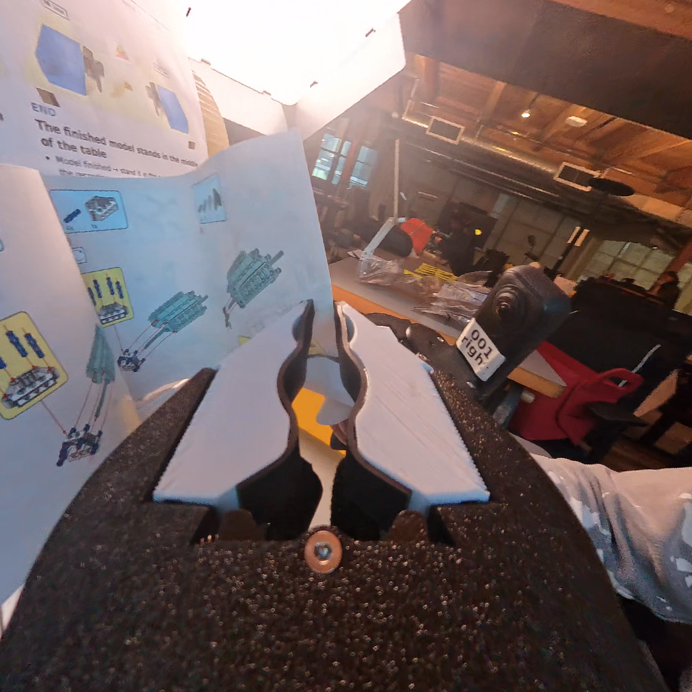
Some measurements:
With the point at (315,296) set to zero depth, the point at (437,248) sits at 456cm.
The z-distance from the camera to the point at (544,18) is 295cm.
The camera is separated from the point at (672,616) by 37cm.
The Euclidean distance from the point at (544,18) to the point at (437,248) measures 234cm.
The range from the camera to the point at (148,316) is 19cm.
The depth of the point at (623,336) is 126cm.
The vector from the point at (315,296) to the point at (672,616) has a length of 51cm.
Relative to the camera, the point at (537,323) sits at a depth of 20cm.
